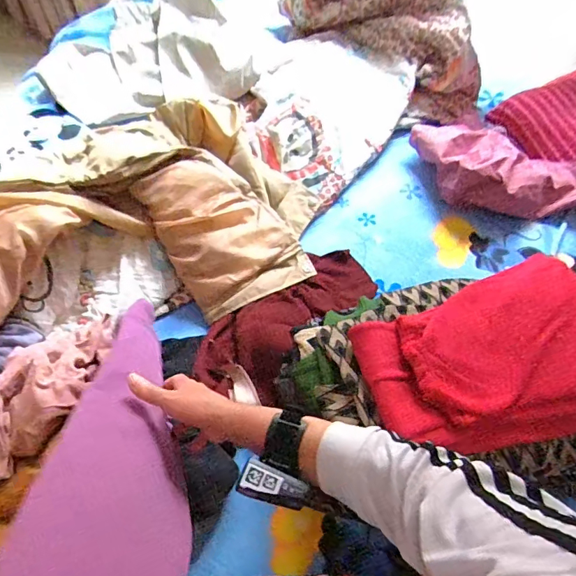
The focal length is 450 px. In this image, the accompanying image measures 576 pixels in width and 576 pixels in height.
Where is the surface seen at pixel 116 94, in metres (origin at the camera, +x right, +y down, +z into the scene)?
(-0.382, -0.412, 1.105)

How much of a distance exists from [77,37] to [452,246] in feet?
3.340

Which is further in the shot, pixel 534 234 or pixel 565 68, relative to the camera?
pixel 565 68

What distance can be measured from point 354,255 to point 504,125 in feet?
1.505

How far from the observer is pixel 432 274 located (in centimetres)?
87.4

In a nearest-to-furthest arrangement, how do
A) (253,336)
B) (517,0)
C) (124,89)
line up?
(253,336) < (124,89) < (517,0)

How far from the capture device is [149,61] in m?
1.125

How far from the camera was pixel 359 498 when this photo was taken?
0.388 meters

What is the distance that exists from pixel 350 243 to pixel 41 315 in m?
0.571

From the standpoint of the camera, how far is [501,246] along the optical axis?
91.5cm

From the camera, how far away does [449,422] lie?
0.508 m

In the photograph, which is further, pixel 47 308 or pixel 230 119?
pixel 230 119

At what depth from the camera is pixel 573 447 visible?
53.8 centimetres

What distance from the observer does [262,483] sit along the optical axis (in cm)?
40.5

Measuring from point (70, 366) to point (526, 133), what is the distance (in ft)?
3.230

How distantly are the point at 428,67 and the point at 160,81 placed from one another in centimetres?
57.7

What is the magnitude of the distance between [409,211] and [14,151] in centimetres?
82.7

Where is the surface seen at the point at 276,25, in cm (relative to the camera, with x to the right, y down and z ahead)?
(-2.9, -64.6, 130.0)

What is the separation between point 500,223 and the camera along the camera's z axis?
921mm

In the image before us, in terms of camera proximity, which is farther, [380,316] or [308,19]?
[308,19]

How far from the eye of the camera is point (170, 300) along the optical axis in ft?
2.631

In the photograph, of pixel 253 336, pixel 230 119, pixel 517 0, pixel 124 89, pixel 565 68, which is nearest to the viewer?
pixel 253 336

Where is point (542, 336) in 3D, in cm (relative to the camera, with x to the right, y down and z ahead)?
(32.4, 6.7, 56.6)
